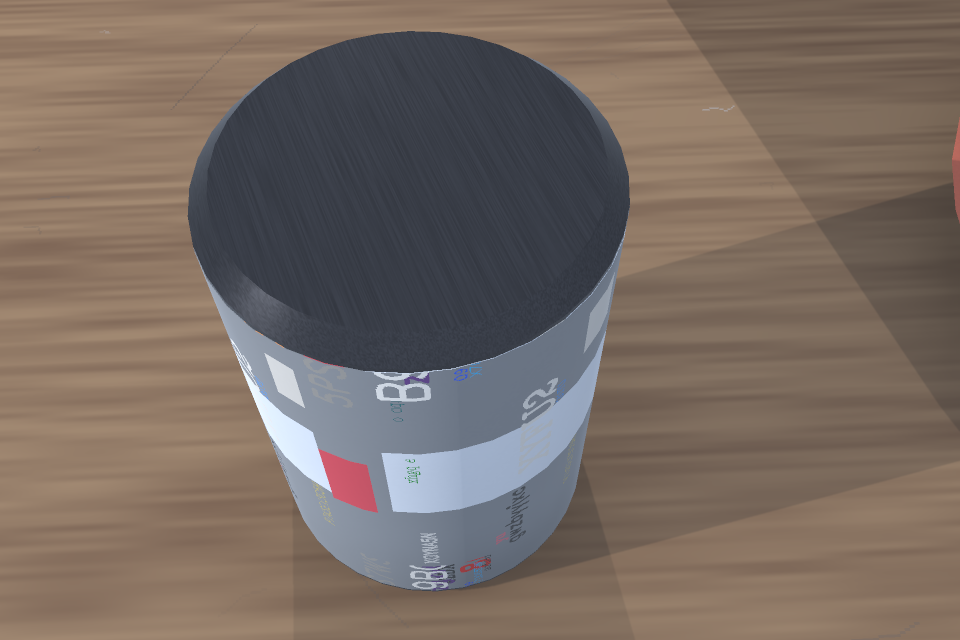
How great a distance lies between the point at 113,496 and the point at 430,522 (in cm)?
9.9

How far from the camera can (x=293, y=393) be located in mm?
160

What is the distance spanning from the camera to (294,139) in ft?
0.54

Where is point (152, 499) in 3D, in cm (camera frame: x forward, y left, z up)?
(24.5, 8.3, -4.5)

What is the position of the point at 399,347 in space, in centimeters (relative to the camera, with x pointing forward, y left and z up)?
(14.3, 1.2, -0.4)

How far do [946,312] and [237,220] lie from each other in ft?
0.69

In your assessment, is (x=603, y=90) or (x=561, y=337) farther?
(x=603, y=90)

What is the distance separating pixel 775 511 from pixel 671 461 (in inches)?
1.11

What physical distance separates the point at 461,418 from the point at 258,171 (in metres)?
0.05

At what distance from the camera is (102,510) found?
0.800ft

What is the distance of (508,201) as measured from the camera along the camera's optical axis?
156mm

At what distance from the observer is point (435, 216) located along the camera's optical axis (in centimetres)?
15.4

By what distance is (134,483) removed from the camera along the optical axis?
248mm

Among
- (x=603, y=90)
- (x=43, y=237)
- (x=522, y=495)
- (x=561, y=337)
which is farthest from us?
(x=603, y=90)

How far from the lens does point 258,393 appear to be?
176 millimetres

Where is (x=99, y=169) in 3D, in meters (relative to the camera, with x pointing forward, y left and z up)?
(0.307, 0.120, 0.048)

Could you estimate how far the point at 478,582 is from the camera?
22.8 cm

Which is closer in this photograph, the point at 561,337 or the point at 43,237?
the point at 561,337

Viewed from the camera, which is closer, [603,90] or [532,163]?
[532,163]

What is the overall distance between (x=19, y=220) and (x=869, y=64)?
0.28 m

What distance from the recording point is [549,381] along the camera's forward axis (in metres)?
0.16

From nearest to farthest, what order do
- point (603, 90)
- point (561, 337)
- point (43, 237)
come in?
point (561, 337)
point (43, 237)
point (603, 90)

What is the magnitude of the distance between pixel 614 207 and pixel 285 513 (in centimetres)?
13.0
